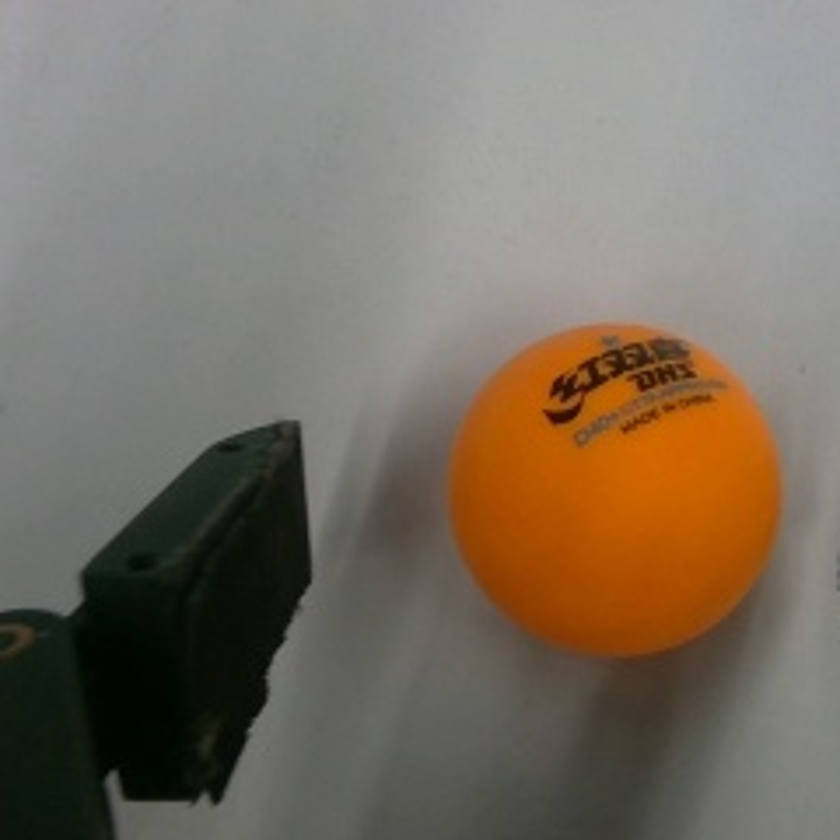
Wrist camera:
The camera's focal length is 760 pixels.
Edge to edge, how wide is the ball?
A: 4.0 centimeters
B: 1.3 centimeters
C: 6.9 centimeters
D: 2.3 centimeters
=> A
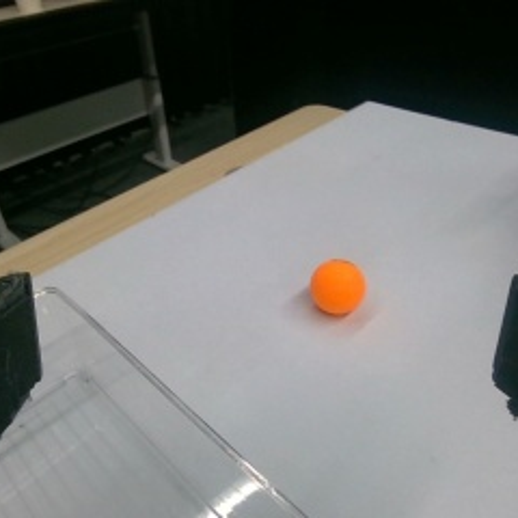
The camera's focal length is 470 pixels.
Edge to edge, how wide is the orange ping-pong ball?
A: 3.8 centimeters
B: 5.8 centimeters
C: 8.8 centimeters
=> A
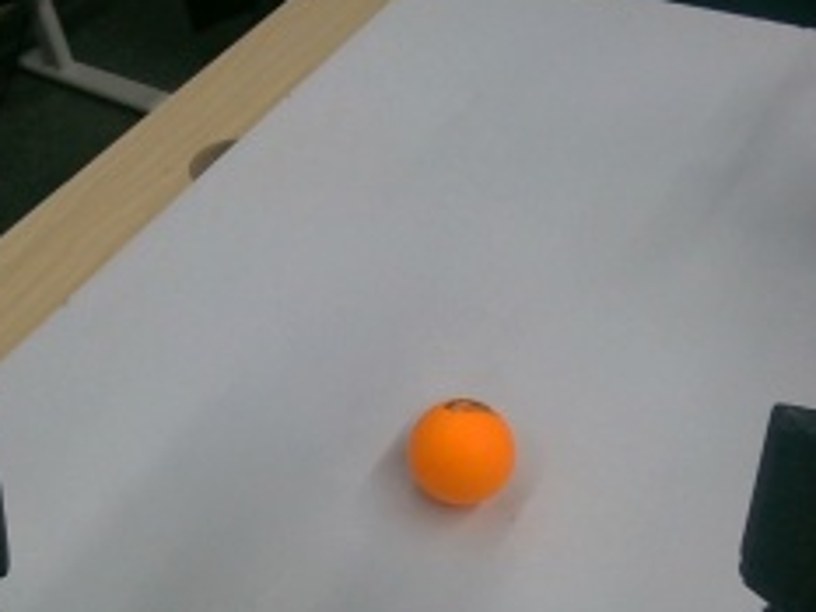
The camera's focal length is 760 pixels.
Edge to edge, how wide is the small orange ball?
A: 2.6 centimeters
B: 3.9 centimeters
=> B
